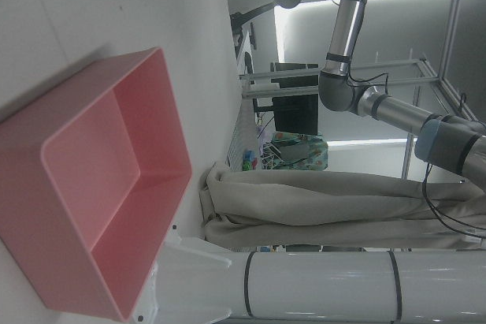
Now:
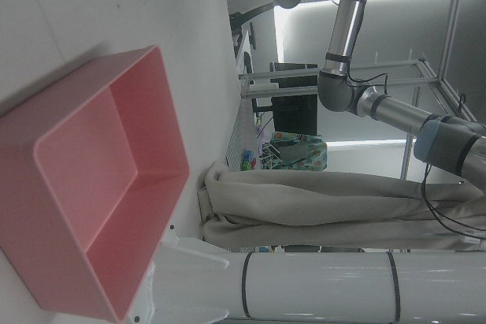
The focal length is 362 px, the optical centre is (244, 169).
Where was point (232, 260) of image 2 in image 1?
[235, 260]
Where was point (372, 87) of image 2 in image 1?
[373, 86]
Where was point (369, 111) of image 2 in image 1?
[370, 111]
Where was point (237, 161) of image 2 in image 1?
[239, 161]
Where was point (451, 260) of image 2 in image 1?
[452, 259]
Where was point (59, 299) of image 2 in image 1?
[65, 298]
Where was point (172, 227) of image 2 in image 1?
[174, 227]
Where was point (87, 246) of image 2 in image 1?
[92, 245]
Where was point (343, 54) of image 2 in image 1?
[344, 54]
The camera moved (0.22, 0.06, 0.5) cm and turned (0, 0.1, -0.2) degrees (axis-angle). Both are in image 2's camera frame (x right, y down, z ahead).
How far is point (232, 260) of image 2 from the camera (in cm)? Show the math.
Same point in image 1: (235, 260)
Lens distortion: small
With the camera's turn undone = (235, 260) rotated by (0, -0.1, 0.2) degrees = (234, 260)
Shift in x = 234 - 232 = 2 px, too small to triangulate
Estimated depth ~ 69.2 cm
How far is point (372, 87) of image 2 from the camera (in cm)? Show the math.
Same point in image 1: (373, 86)
Lens distortion: small
With the camera's turn undone = (373, 86) rotated by (0, -0.1, 0.2) degrees = (373, 87)
Shift in x = 373 - 372 = 1 px, too small to triangulate
Estimated depth ~ 125.9 cm
